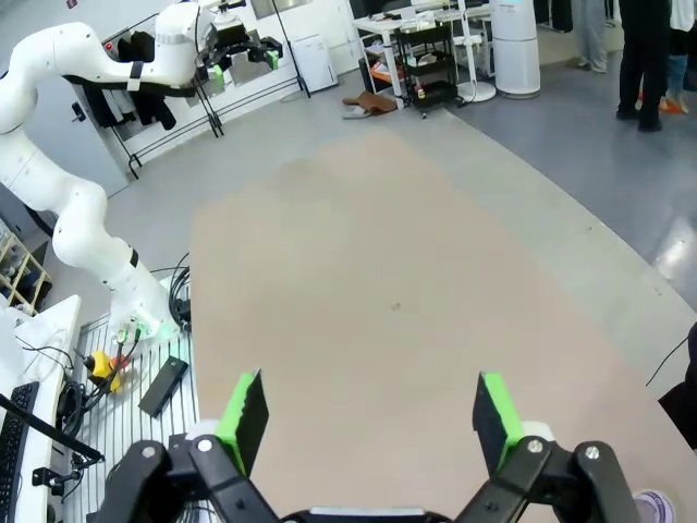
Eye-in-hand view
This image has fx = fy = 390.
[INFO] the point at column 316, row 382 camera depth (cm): 54.9
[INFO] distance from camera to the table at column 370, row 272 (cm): 66.7
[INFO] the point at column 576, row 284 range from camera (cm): 151.4
